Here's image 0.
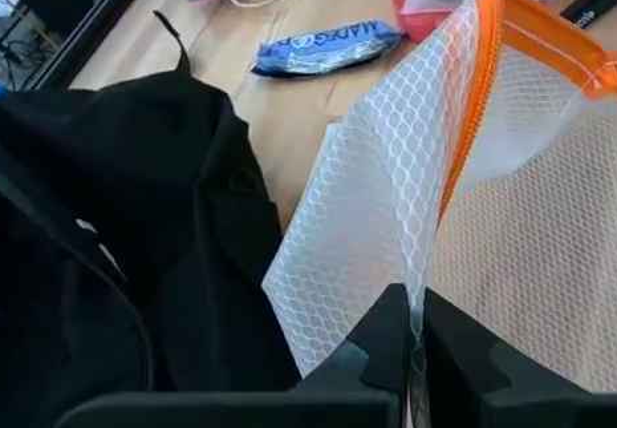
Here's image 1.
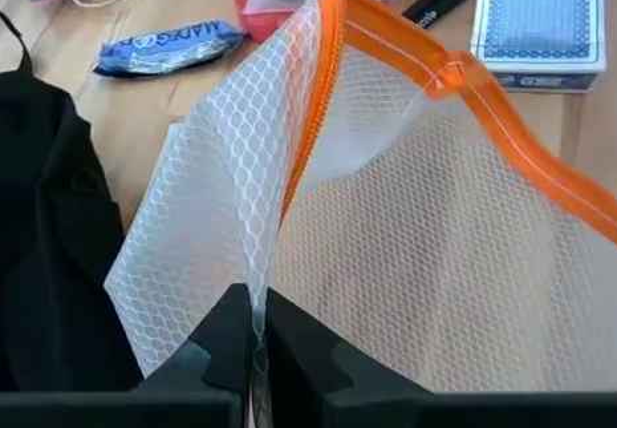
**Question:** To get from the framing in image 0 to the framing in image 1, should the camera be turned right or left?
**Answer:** right

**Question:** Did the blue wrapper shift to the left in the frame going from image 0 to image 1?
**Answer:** yes

